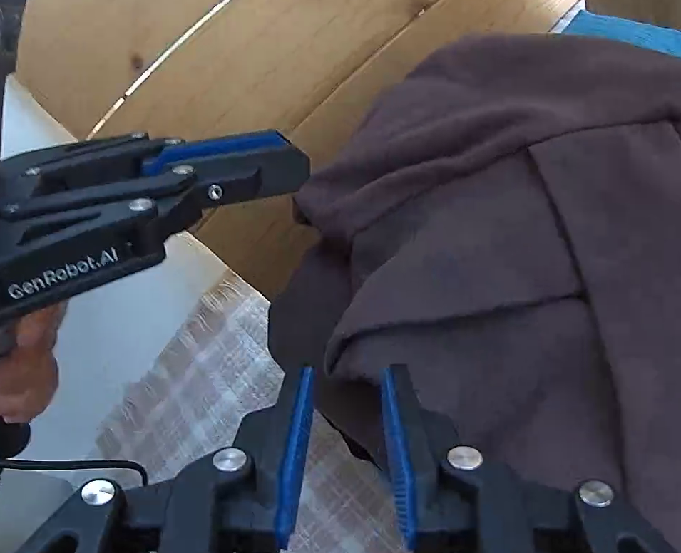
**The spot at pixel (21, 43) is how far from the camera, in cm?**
Its depth is about 16.5 cm.

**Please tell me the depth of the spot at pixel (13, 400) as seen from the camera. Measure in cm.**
About 12.0 cm.

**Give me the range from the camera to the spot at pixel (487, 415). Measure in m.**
It's roughly 0.117 m from the lens.

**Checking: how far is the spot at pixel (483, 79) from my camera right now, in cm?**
17.2 cm from the camera.

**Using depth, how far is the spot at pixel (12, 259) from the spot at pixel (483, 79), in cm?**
Somewhere around 18.7 cm.

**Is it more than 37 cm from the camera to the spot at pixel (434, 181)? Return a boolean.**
false

